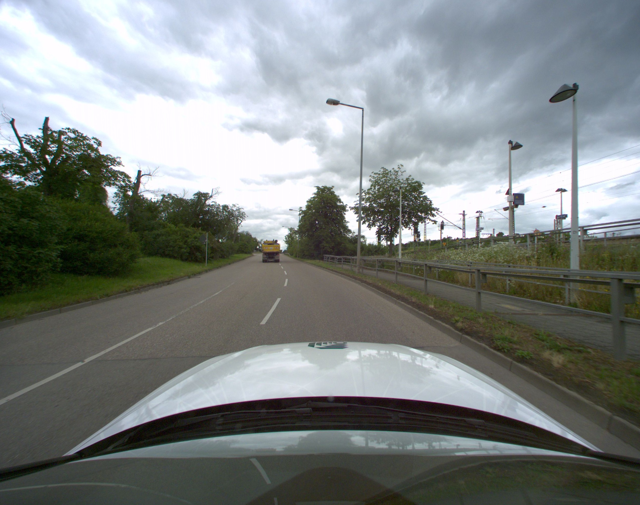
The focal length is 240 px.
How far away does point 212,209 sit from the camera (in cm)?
3369

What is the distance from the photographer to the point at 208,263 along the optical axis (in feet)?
77.9

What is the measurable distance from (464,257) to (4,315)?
52.4ft

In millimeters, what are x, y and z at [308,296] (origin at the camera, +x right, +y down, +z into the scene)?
(-554, 1581, 8469)

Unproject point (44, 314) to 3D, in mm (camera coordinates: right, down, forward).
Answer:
(-7249, 1629, 6205)

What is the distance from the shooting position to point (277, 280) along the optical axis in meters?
13.7

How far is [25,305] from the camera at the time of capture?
6231 mm

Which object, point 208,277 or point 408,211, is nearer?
point 208,277

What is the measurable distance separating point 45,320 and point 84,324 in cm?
138

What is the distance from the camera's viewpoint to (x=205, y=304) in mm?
7495

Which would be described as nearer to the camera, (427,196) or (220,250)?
(427,196)

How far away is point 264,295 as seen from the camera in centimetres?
887

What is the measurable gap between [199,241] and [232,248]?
72.3 ft

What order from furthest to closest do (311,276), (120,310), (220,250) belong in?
(220,250) → (311,276) → (120,310)

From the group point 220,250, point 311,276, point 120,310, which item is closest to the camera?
point 120,310

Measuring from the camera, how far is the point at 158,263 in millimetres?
16710

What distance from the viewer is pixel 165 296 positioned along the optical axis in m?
9.05

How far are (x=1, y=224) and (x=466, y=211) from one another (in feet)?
115

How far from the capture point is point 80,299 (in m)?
7.41

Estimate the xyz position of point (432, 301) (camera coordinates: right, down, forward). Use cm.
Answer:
(272, 126, 603)

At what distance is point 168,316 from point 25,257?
5.00 meters

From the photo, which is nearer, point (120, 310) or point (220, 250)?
point (120, 310)

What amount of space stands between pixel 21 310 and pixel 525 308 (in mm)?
12482
